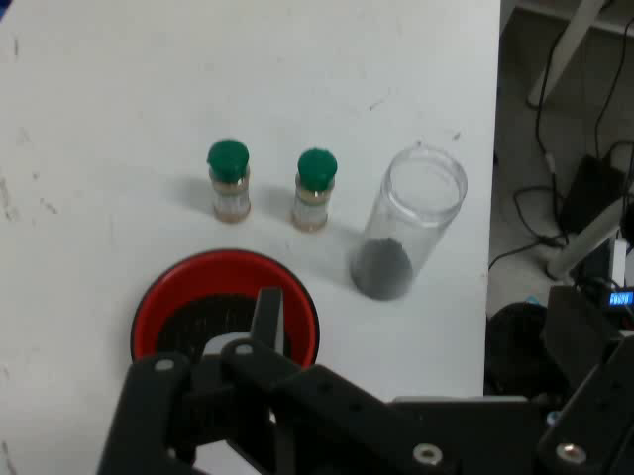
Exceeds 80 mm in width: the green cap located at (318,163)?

No

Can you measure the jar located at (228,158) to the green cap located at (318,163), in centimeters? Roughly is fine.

8 cm

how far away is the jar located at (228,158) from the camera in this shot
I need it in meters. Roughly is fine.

0.53 m

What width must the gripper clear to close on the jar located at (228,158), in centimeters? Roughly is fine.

3 cm

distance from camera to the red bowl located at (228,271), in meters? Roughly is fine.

0.55 m

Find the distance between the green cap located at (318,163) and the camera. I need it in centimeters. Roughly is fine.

54 cm

